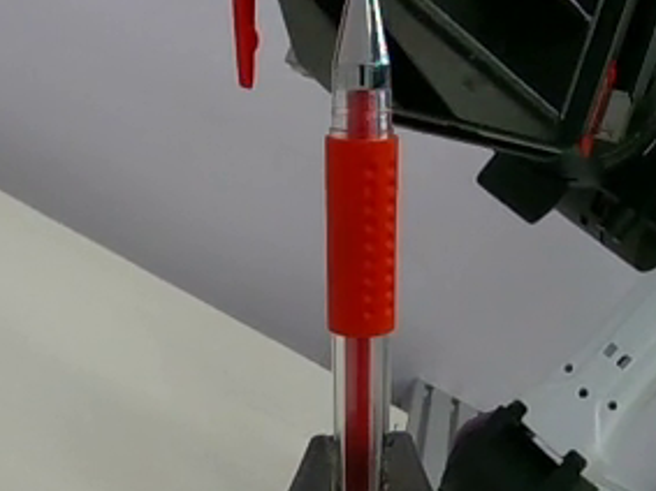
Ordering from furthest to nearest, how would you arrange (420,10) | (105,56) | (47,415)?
1. (105,56)
2. (47,415)
3. (420,10)

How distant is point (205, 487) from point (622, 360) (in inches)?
11.03

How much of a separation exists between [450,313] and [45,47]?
0.441 m

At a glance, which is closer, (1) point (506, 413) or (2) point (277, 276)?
(1) point (506, 413)

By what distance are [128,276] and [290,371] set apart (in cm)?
16.3

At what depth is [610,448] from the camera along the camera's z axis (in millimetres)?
519

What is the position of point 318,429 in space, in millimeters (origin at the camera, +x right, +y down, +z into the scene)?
(-7, 150, 728)

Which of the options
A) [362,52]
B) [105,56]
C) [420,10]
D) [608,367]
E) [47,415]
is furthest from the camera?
[105,56]

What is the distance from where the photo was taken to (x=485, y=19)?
16.9 cm

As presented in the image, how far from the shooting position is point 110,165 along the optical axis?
2.846ft

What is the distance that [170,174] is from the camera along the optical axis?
86.1cm

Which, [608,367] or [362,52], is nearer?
[362,52]

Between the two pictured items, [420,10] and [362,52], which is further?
[420,10]

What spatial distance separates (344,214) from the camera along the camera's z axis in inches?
4.88

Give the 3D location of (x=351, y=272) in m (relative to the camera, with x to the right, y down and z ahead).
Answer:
(0.003, 0.004, 0.125)

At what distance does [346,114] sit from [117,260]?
28.24 inches

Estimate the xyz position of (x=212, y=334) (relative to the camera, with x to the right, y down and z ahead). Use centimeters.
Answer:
(-9.8, 7.7, 77.6)

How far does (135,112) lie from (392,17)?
0.731 meters

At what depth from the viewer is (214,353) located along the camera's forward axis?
0.754m

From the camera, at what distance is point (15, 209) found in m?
0.809

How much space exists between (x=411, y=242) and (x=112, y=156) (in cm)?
28.8

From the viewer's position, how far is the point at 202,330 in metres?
0.778

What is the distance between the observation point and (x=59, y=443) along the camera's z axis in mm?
565
